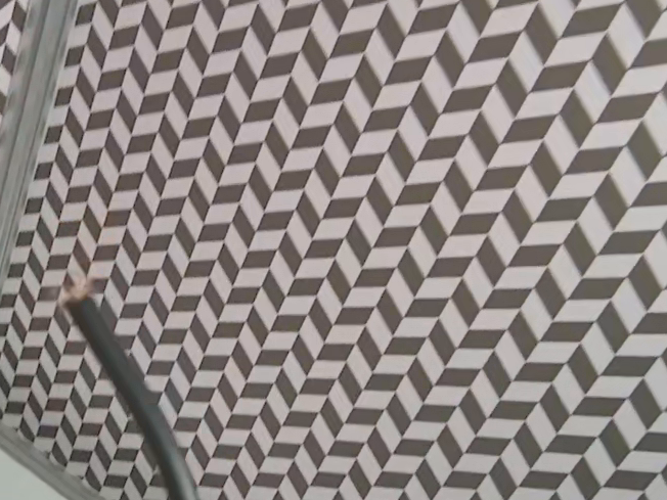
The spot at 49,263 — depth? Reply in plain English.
0.684 metres.
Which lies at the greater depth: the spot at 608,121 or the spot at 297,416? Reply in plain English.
The spot at 297,416 is more distant.
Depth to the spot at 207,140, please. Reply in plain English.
About 0.619 metres.
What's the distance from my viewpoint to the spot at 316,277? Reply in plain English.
The depth is 0.631 metres.
